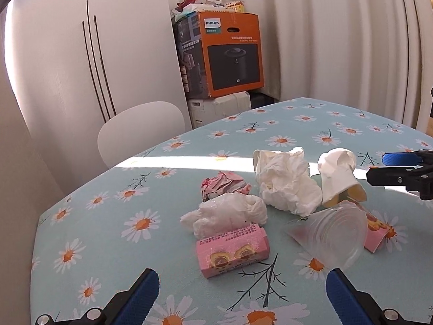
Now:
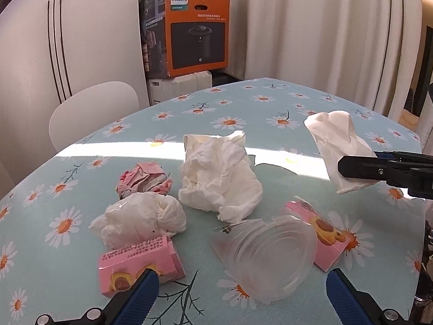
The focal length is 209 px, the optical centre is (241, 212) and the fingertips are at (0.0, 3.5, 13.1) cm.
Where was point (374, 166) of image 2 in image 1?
[395, 175]
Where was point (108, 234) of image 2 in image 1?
[202, 226]
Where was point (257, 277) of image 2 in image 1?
[327, 253]
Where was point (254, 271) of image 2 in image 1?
[326, 248]
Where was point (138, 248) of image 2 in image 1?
[235, 233]
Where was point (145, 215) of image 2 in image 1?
[239, 209]
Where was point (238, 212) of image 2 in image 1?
[307, 209]
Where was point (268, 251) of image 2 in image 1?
[334, 232]
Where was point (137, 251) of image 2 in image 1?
[234, 236]
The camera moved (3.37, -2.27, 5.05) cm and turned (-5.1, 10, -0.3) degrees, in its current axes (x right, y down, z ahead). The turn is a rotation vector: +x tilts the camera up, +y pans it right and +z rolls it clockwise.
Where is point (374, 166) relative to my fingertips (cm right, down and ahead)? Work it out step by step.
In image 1: (395, 175)
Lens distortion: too large to triangulate
Depth ≈ 13.8 cm
Right of the camera ≈ 10.5 cm
Down from the camera ≈ -3.6 cm
Offset = (right, down, depth) − fingertips = (10.5, -3.6, 13.8) − (0.0, 3.5, 13.1) = (10.5, -7.1, 0.7) cm
Would the fingertips close on that exact spot? no
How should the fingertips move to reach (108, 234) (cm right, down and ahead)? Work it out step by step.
In image 1: (202, 226)
Lens distortion: too large to triangulate
Depth ≈ 14.4 cm
Right of the camera ≈ -10.8 cm
Down from the camera ≈ 1.8 cm
Offset = (right, down, depth) − fingertips = (-10.8, 1.8, 14.4) − (0.0, 3.5, 13.1) = (-10.8, -1.7, 1.3) cm
Would the fingertips close on that exact spot? no
